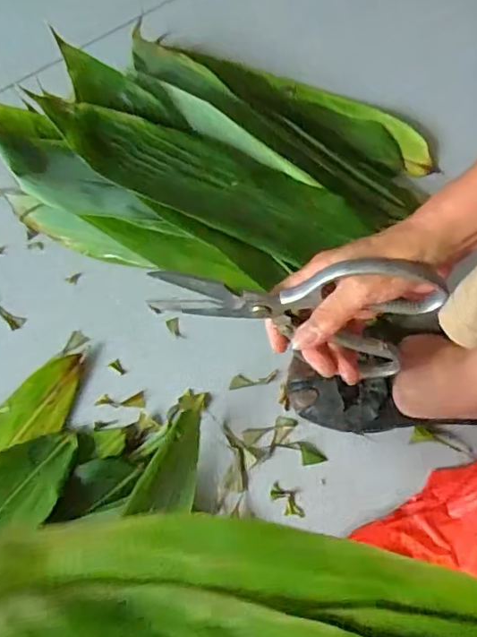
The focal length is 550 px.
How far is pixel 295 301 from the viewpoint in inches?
14.95

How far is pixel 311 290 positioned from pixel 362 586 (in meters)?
0.179

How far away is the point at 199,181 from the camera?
20.51 inches

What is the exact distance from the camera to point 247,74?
0.631 m

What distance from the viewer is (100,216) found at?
50.3cm

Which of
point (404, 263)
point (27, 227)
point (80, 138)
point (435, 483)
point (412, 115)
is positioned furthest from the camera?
point (412, 115)

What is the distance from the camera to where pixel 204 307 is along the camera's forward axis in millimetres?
398

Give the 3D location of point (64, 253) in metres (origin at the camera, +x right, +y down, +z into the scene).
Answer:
(-0.179, -0.068, 0.564)

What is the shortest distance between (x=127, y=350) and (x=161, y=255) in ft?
0.321

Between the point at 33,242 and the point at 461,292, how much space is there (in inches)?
17.25

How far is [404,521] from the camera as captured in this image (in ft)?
1.502

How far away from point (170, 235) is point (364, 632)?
355 millimetres

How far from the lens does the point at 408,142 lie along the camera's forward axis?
23.82 inches

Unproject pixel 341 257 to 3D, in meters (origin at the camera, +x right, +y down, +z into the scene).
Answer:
(0.070, -0.042, 0.371)

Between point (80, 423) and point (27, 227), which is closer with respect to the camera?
point (80, 423)

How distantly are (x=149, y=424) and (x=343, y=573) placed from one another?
26.6 cm

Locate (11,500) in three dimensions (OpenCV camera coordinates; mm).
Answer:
(-184, 146, 452)

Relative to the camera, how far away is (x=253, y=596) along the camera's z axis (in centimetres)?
26.9

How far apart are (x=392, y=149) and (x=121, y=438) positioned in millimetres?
417

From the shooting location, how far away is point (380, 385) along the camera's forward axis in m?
0.457

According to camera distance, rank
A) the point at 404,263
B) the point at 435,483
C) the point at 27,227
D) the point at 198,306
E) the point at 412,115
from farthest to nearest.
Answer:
the point at 412,115
the point at 27,227
the point at 435,483
the point at 198,306
the point at 404,263

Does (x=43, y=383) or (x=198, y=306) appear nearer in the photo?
(x=198, y=306)

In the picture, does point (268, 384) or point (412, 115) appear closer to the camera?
point (268, 384)
